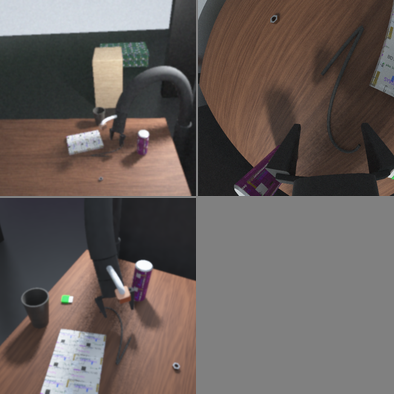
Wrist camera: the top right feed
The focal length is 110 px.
- Find the difference in distance from the camera, pixel (247,69) versus the can at (258,180). Report lengths in meters. Roughly is fine.
- 0.11 m
- How far is the nut at (273,18) from where the picture was taken in meters? Roughly is fine.
- 0.18 m
- Please tell me whether pixel (352,34) or pixel (218,91) is farther from the camera.
- pixel (218,91)
- Range to pixel (359,37) in meters? Roughly is fine.
- 0.12 m
